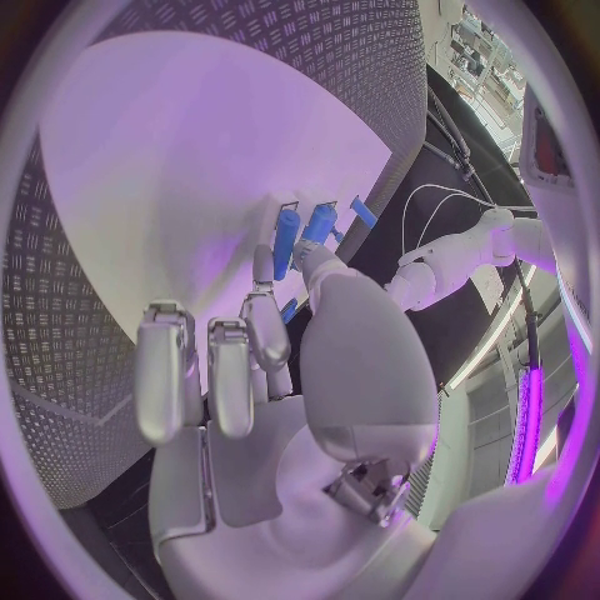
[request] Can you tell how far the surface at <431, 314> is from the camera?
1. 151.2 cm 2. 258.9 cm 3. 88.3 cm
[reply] 3
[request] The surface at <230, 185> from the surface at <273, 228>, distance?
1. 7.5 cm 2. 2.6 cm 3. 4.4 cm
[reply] 3
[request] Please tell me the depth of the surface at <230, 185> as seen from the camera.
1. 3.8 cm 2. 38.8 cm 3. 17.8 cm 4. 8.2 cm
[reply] 4
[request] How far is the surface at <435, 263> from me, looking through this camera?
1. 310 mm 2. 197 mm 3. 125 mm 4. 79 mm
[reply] 1
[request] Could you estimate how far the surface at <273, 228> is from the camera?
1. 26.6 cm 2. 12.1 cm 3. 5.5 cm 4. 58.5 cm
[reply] 2
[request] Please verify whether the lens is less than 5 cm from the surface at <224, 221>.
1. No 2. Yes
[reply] 1
